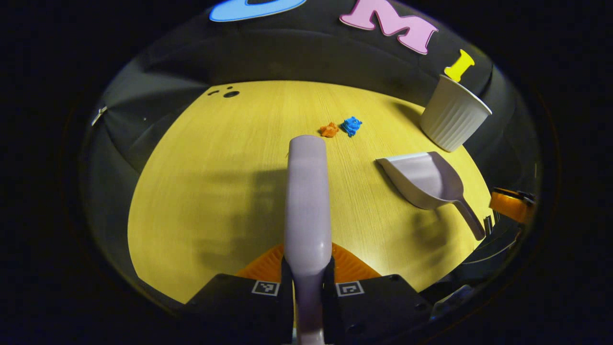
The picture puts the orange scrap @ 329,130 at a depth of 29.6 centimeters.
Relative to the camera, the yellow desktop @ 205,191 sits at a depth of 20.7 centimeters.
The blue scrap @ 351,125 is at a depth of 31.1 centimeters.
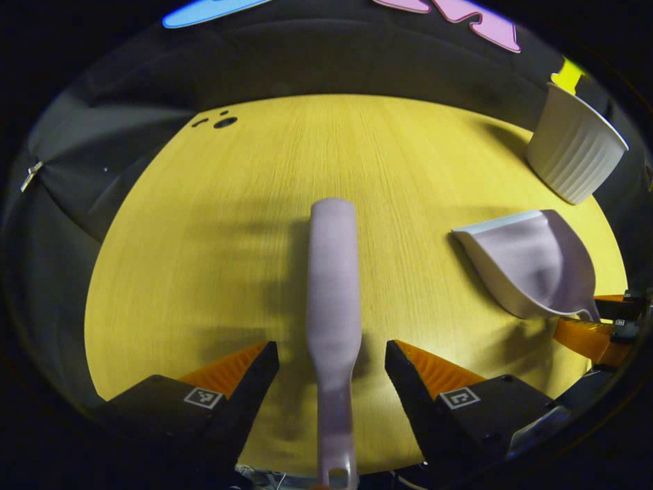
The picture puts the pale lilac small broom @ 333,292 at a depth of 12.8 centimeters.
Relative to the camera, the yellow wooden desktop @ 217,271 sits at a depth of 19.6 centimeters.
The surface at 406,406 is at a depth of 7.9 centimeters.
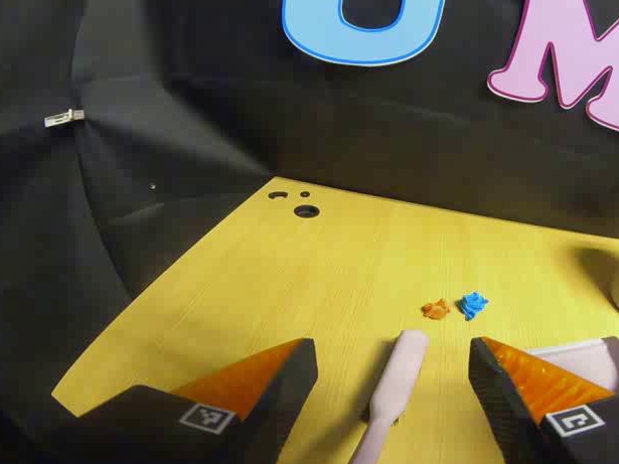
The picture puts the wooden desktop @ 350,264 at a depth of 52.5 centimeters.
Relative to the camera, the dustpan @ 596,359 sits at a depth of 27.7 centimeters.
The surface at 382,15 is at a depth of 44.9 centimeters.
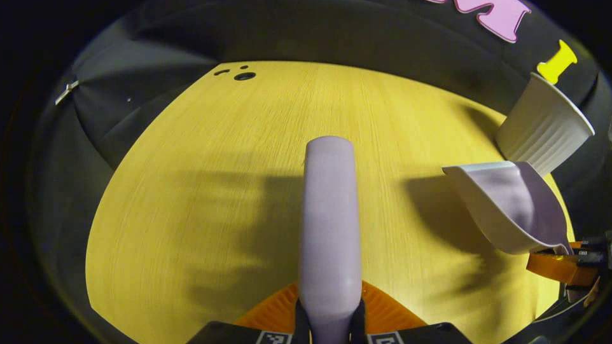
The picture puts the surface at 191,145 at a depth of 27.7 centimeters.
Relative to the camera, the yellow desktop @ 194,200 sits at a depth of 21.8 centimeters.
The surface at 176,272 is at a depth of 16.1 centimeters.
